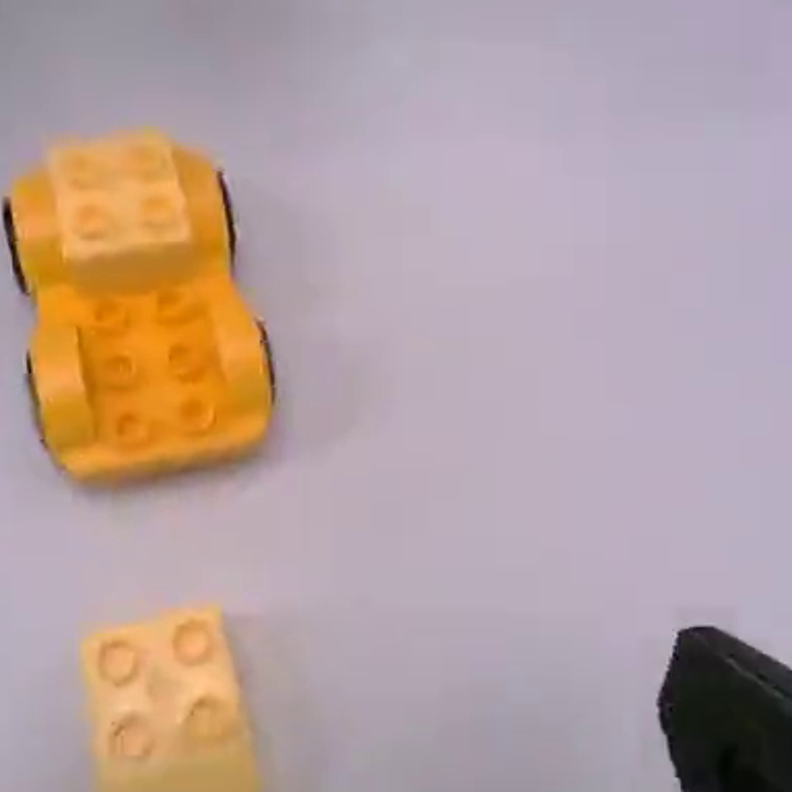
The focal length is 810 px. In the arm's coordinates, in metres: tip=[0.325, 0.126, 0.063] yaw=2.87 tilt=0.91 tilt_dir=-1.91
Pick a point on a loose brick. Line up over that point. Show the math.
Loose brick: pixel (168, 731)
Going straight down, the gripper lands at: (252, 724)
Gap right in the image ~ -0.017 m
Gap up in the image ~ -0.002 m
Image right, in the arm's axes = (cos(yaw), sin(yaw)) = (cos(2.87), sin(2.87)) = (-0.963, 0.268)
Image up, in the arm's axes = (-sin(yaw), cos(yaw)) = (-0.268, -0.963)
Move = gap right * image right + gap up * image up = -0.017 * (-0.963, 0.268) + (-0.002) * (-0.268, -0.963) = (0.017, -0.003) m
New position = tip + move = (0.325, 0.126) + (0.017, -0.003) = (0.342, 0.123) m
Distance to move = sqrt(0.017**2 + (-0.003)**2) = 0.017 m
Lined up to begin with (within 0.02 m)? 0.017 < 0.02, so yes
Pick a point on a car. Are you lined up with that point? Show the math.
Car: pixel (151, 376)
Going straight down, the gripper lands at: (252, 724)
Gap right in the image ~ -0.026 m
Gap up in the image ~ 0.079 m
Image right, in the arm's axes = (cos(yaw), sin(yaw)) = (cos(2.87), sin(2.87)) = (-0.963, 0.268)
Image up, in the arm's axes = (-sin(yaw), cos(yaw)) = (-0.268, -0.963)
Move = gap right * image right + gap up * image up = -0.026 * (-0.963, 0.268) + 0.079 * (-0.268, -0.963) = (0.004, -0.083) m
New position = tip + move = (0.325, 0.126) + (0.004, -0.083) = (0.329, 0.043) m
Distance to move = sqrt(0.004**2 + (-0.083)**2) = 0.083 m
Lined up (within 0.02 m)? 0.083 >= 0.02, so no
